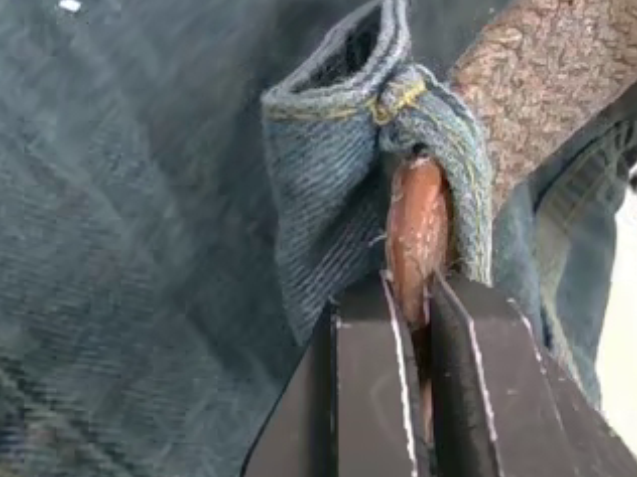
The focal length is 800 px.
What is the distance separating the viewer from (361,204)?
10.9 cm

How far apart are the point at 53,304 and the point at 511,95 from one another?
0.07 meters

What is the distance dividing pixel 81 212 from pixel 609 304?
0.19 metres

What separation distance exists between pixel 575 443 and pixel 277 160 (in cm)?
5.8

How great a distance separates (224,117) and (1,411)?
0.221ft

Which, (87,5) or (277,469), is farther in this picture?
(87,5)

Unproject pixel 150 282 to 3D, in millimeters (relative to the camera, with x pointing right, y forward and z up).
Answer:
(-25, 120, -7)

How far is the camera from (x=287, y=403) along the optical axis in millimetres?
72

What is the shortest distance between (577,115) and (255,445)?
0.10 meters

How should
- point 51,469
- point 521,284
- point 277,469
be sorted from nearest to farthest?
point 277,469 < point 51,469 < point 521,284

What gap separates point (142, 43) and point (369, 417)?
0.295 feet

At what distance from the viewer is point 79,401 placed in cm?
10.4

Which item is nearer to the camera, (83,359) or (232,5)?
(83,359)

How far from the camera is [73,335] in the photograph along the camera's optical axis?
108mm

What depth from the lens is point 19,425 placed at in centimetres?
9.6

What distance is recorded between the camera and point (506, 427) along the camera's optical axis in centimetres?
6.5

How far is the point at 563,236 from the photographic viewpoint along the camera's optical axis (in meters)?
0.22

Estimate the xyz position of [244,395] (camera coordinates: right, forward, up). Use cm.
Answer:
(-1.1, 12.6, -2.5)

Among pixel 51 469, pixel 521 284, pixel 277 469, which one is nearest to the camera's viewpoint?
pixel 277 469

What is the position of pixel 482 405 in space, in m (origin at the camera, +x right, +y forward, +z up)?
(0.014, 0.067, -0.014)

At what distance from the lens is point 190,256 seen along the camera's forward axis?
0.13 metres

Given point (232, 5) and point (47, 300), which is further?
point (232, 5)

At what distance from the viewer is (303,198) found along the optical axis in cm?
10.8
